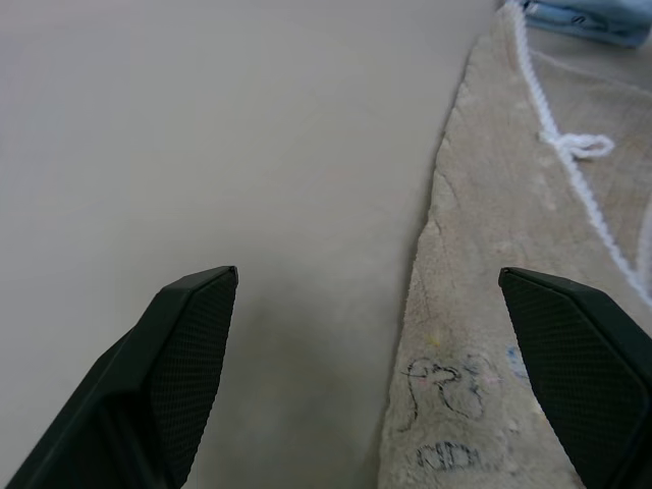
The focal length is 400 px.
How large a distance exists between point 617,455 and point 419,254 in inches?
4.44

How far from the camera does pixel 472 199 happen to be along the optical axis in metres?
0.192

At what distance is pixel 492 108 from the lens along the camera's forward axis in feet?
0.799

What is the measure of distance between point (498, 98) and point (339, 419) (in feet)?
0.713

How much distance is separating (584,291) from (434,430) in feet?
0.237

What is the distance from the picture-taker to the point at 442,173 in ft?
0.671

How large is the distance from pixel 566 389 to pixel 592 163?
195 mm

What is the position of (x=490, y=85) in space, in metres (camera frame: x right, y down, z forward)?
(0.107, -0.106, 0.259)

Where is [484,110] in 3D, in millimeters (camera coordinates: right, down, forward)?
(96, -83, 242)

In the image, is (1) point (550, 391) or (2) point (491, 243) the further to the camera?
(2) point (491, 243)

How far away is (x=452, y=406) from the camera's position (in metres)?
0.130

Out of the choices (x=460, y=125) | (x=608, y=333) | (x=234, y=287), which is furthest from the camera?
(x=460, y=125)

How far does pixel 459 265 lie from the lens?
0.166m

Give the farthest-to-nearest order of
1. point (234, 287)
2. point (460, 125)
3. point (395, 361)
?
point (460, 125)
point (395, 361)
point (234, 287)

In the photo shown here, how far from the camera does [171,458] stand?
6.4 cm

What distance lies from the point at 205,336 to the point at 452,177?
6.30 inches

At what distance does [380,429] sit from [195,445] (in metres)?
0.079

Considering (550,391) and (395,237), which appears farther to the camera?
(395,237)

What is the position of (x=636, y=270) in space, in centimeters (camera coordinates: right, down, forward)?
(13.6, 1.0, 17.3)

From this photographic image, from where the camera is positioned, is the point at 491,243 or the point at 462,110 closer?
the point at 491,243

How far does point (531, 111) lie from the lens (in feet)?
0.789

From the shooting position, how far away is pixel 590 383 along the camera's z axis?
0.068 metres

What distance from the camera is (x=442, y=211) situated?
18.6 cm
